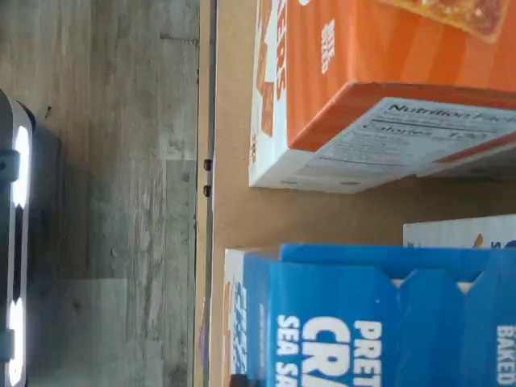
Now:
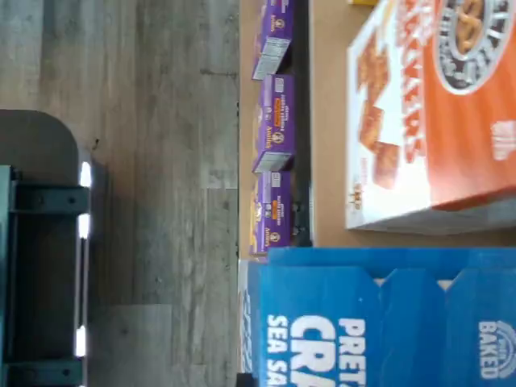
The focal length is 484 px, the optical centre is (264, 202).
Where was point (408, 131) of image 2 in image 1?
[278, 62]
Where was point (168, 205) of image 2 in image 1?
[125, 177]
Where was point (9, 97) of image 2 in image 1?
out of view
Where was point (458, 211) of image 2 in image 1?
[319, 151]
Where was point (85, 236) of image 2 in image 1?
[23, 206]
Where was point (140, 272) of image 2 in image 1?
[94, 246]
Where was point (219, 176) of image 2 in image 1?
[179, 147]
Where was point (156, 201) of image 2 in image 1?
[112, 172]
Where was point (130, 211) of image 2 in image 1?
[84, 182]
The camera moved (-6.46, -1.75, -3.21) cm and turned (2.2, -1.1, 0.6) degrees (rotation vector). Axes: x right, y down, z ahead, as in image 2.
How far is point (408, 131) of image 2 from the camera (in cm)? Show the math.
Match in image 1: (278, 62)
Lens distortion: small
With the camera's turn undone = (278, 62) rotated by (-2.2, 1.1, -0.6) degrees = (286, 82)
Parallax in x = 286 - 408 = -122 px
Pixels from centre = 286 - 264 = 22 px
Depth = (focal length · move right - pixels from centre · move ahead) / parallax = (484 · (-6.46) - 22 · (-3.21)) / (-122) = (-3126.64 - (-70.62)) / (-122) = -3056.02 / (-122) = 25.0 cm
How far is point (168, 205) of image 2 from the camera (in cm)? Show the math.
Match in image 1: (125, 177)
Lens distortion: small
With the camera's turn undone = (125, 177) rotated by (-2.2, 1.1, -0.6) degrees = (135, 197)
Parallax in x = 135 - 168 = -33 px
Pixels from centre = 135 - 264 = -129 px
Depth = (focal length · move right - pixels from centre · move ahead) / parallax = (484 · (-6.46) - (-129) · (-3.21)) / (-33) = (-3126.64 - 414.09) / (-33) = -3540.73 / (-33) = 107.3 cm
